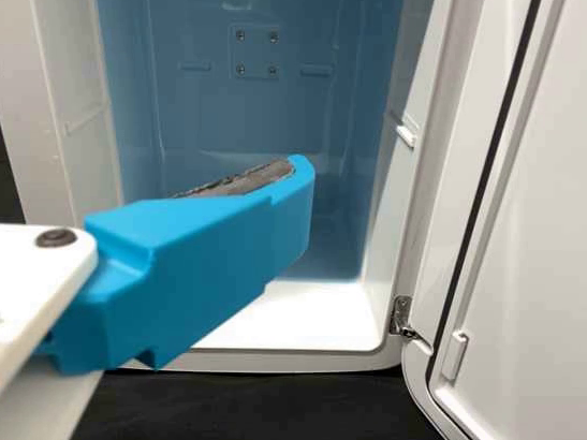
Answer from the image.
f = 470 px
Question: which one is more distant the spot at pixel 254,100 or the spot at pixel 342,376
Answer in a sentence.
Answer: Of the spot at pixel 254,100 and the spot at pixel 342,376, the one with the larger depth is the spot at pixel 254,100.

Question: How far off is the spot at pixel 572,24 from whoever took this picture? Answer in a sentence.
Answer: The distance from the camera to the spot at pixel 572,24 comes out to 203 millimeters.

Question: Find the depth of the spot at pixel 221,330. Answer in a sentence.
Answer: By my estimate, the spot at pixel 221,330 is 357 millimeters from the camera.

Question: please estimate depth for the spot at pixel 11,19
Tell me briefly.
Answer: The depth of the spot at pixel 11,19 is 232 millimeters.

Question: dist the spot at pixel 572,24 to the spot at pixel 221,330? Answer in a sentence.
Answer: A string stretched from the spot at pixel 572,24 to the spot at pixel 221,330 would measure 285 millimeters.

